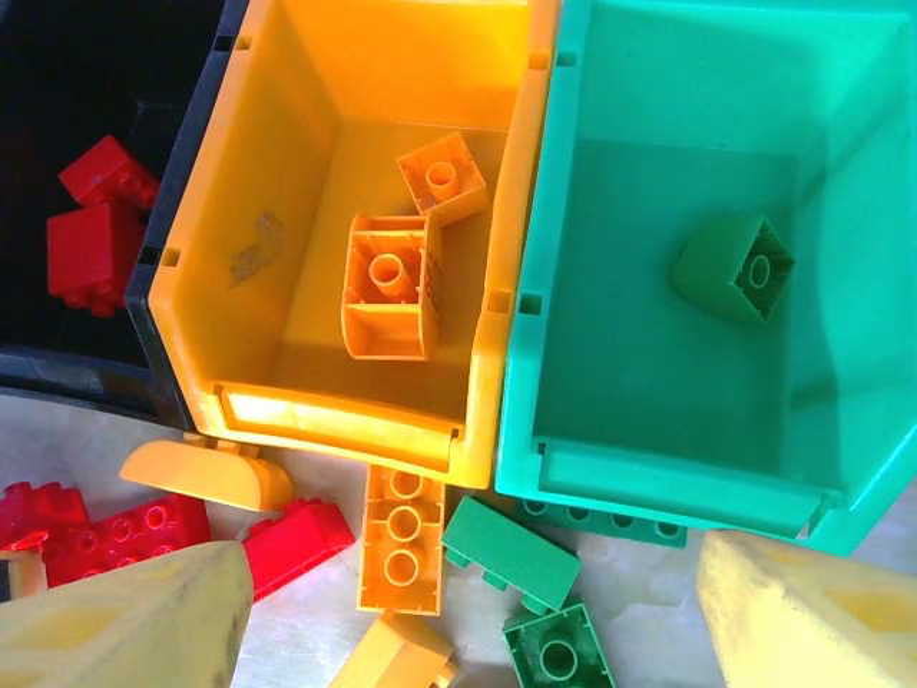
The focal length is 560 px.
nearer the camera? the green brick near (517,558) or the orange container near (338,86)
The green brick
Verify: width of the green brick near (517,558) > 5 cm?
No
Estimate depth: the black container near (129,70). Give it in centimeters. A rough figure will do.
28 cm
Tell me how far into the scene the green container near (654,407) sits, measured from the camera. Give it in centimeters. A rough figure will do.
23 cm
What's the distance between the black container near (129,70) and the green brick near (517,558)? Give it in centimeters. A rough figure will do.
30 cm
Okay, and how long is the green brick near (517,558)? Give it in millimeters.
47 mm
